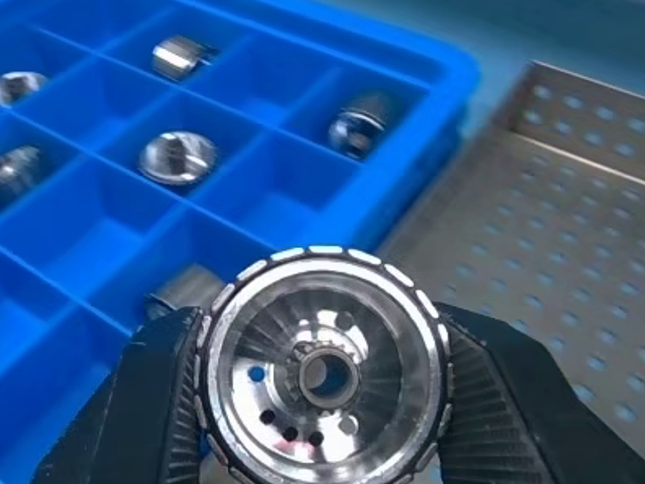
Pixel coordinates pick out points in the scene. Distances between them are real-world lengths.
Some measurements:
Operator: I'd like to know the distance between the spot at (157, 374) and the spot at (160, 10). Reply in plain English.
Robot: ~12.9 in
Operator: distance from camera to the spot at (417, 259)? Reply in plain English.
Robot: It's 11.9 in away.
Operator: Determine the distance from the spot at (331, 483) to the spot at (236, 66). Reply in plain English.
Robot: About 11.1 in, straight-line.
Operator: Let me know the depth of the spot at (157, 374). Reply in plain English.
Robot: Looks like 2.9 in.
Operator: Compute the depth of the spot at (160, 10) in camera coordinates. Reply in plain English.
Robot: 14.0 in or so.
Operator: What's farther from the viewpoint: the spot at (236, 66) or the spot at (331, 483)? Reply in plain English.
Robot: The spot at (236, 66) is deeper.
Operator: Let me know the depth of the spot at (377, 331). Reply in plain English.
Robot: About 3.5 in.
